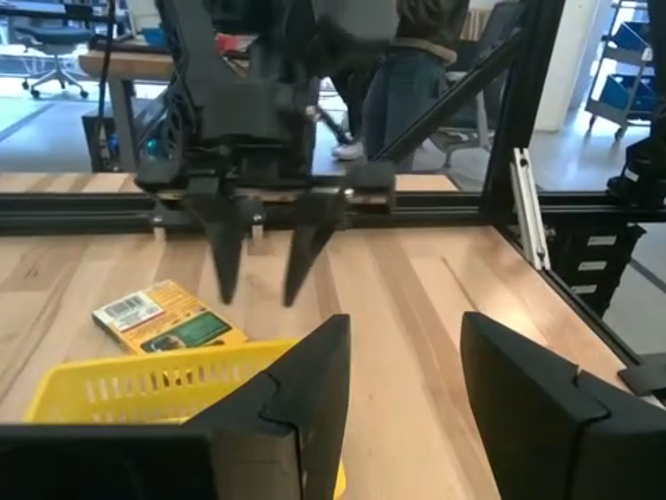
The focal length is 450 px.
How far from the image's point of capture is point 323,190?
30.9cm

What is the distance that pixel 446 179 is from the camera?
2.386 ft

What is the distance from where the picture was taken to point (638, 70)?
3.542 metres

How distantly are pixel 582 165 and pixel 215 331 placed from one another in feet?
12.002

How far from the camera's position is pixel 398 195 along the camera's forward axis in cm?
61.7

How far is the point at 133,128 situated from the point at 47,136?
1.987 m

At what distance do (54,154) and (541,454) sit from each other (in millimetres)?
3571

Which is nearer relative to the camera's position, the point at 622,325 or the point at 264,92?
the point at 264,92

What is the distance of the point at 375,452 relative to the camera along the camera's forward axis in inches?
11.46

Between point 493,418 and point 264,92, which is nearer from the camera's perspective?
point 493,418

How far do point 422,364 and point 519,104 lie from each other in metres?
0.338

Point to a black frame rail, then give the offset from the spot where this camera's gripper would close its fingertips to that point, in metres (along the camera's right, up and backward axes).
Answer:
(49, 215), offset (-0.335, 0.058, -0.419)

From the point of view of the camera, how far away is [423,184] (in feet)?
2.290

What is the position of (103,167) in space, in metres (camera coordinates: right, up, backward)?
(-1.137, 0.411, -2.329)

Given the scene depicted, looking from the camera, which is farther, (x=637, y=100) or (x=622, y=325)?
(x=637, y=100)

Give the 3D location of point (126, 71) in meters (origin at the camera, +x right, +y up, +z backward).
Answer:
(-0.741, 0.645, -1.686)

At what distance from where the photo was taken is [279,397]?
6.5cm

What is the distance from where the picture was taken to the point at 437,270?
19.30 inches
